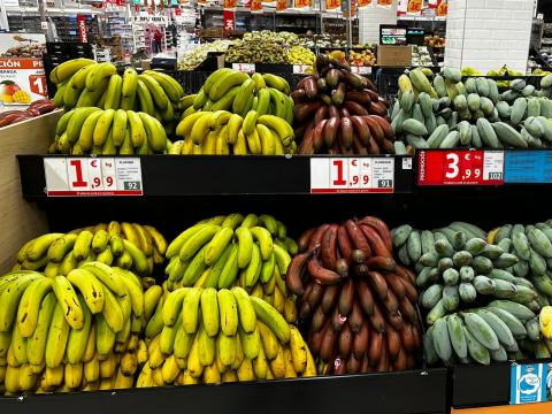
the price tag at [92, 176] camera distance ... 4.9ft
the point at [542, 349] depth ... 4.6ft
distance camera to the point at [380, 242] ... 5.0ft
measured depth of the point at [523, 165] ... 5.3ft
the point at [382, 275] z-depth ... 4.8ft
